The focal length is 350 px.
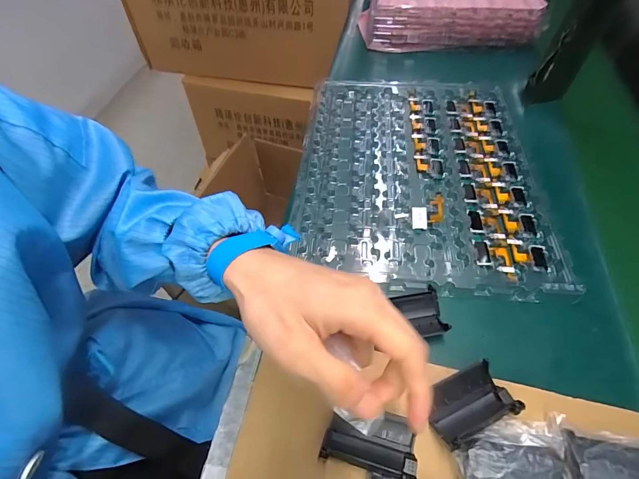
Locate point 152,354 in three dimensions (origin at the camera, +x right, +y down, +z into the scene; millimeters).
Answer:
(-197, 135, 412)

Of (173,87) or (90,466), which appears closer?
(90,466)

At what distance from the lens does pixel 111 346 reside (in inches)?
14.69

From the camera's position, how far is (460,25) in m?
0.612

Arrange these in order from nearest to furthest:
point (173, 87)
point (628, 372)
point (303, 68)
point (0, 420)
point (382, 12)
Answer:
1. point (0, 420)
2. point (628, 372)
3. point (382, 12)
4. point (303, 68)
5. point (173, 87)

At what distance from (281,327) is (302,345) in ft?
0.054

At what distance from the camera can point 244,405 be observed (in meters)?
0.307

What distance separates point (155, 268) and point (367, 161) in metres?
0.298

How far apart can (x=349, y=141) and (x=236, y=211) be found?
0.281m

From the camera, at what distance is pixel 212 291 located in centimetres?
26.4

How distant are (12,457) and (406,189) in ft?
1.414

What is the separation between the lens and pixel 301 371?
0.191 m

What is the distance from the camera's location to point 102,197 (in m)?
0.303

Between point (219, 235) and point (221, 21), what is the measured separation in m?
0.744

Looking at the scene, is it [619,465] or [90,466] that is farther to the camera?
[90,466]

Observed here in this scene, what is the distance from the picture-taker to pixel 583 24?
0.430 metres

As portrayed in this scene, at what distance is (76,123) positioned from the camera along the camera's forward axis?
0.324 m

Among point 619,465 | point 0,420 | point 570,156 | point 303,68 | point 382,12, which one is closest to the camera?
point 0,420

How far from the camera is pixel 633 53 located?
0.801 meters

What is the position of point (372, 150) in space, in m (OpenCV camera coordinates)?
(0.073, -0.121, 0.478)

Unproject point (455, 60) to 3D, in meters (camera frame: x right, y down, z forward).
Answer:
(0.251, -0.329, 0.643)

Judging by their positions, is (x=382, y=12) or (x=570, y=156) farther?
(x=382, y=12)

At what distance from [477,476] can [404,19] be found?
665mm
